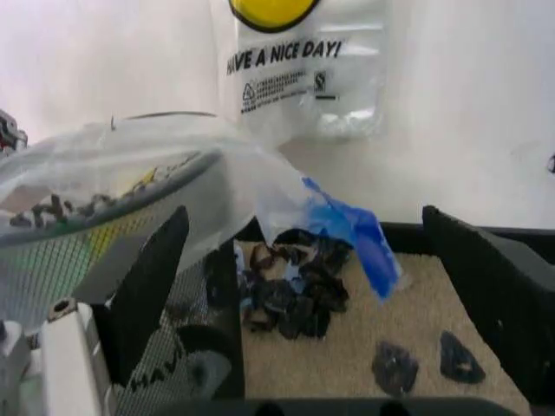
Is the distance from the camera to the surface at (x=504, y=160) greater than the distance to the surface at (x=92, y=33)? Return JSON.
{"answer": false}
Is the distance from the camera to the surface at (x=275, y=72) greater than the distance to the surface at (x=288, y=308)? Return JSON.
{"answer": false}
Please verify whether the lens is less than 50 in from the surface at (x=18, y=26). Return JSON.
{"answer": true}
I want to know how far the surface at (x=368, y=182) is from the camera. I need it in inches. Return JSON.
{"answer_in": 19.9}
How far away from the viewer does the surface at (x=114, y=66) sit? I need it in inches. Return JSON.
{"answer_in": 21.4}
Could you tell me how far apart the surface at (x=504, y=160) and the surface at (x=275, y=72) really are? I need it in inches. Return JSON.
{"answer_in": 14.4}
